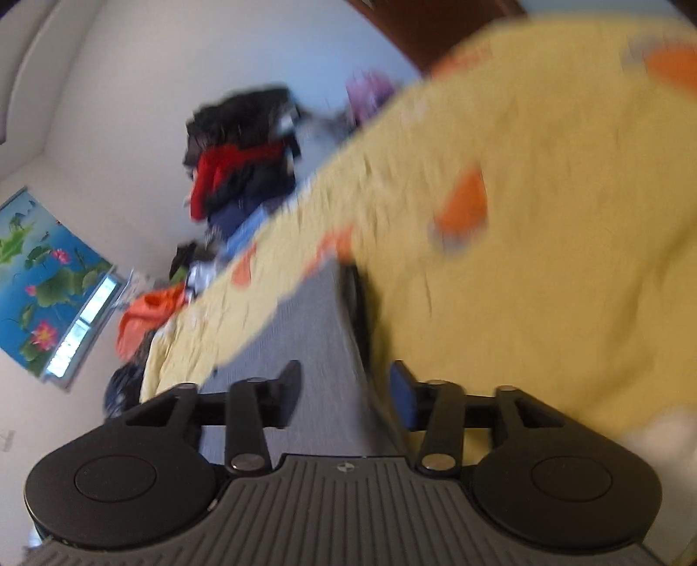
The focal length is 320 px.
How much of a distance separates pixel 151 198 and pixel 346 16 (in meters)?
2.12

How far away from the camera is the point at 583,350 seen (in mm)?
114

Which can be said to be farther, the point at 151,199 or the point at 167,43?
the point at 151,199

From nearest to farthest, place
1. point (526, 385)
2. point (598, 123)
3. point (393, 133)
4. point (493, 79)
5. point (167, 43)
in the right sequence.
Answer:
1. point (526, 385)
2. point (598, 123)
3. point (493, 79)
4. point (393, 133)
5. point (167, 43)

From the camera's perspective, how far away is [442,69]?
19.54 inches

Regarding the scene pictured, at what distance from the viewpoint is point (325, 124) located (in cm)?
169.3

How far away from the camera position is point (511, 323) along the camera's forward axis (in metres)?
0.15

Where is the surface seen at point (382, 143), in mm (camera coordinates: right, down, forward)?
(60, -237, 478)

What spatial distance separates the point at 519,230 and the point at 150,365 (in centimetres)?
86.4

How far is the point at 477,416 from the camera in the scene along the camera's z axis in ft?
0.28

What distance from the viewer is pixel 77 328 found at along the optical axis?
1788mm

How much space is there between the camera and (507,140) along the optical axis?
0.24 metres

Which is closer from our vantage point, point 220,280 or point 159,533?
point 159,533

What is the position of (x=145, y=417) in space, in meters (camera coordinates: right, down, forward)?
(-0.052, 0.033, 0.068)

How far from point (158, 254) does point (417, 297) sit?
3061 millimetres

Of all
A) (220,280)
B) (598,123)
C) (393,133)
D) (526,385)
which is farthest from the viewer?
(220,280)

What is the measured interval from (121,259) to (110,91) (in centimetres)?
147.6

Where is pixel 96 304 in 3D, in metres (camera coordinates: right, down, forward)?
(-1.941, 0.107, 1.991)

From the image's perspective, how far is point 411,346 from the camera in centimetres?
20.0

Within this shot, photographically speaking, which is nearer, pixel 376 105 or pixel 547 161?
pixel 547 161

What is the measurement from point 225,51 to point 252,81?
0.32m

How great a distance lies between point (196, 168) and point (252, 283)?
1.58 m

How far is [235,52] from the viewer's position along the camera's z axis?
1.67m
